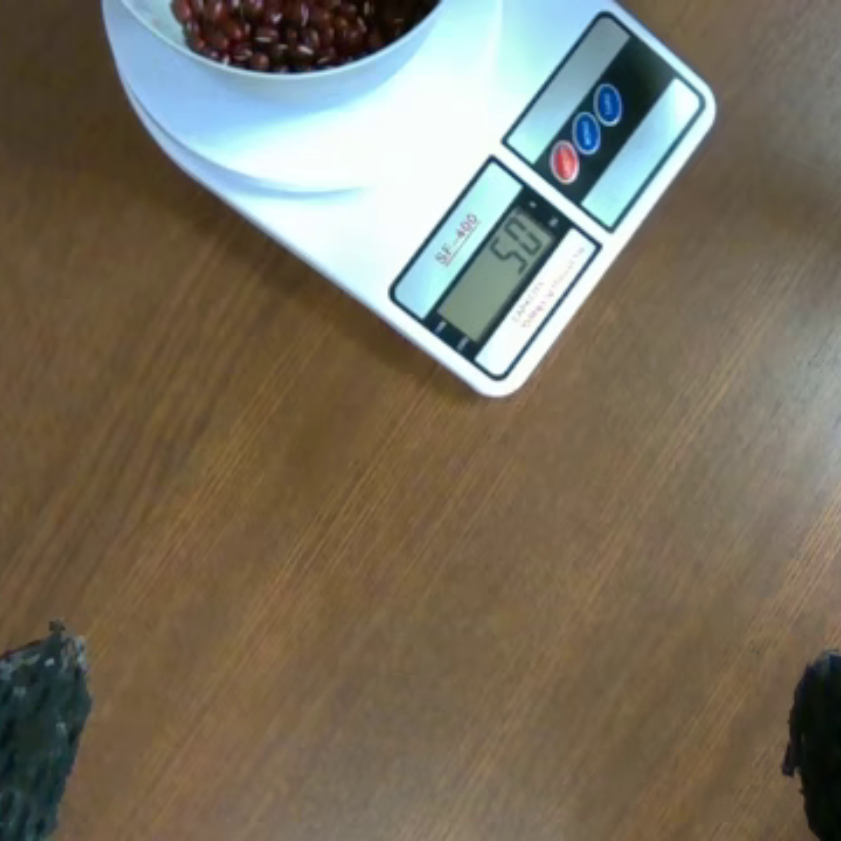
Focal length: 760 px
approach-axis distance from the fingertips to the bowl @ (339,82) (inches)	7.4
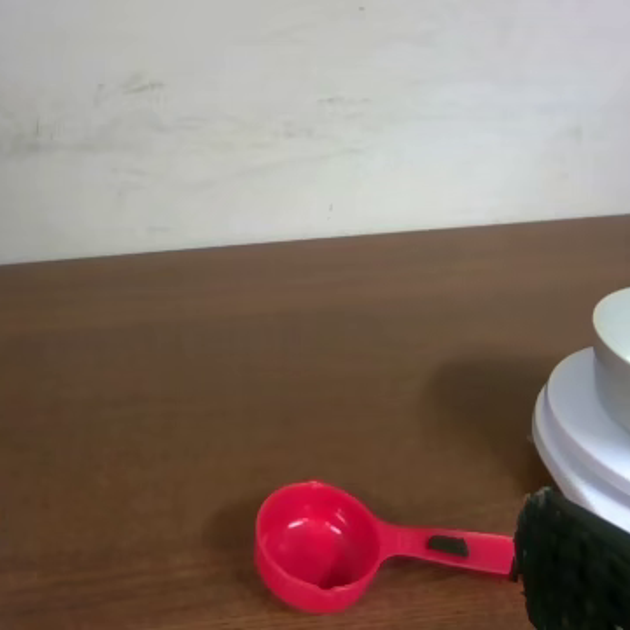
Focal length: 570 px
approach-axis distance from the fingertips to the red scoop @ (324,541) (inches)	5.2
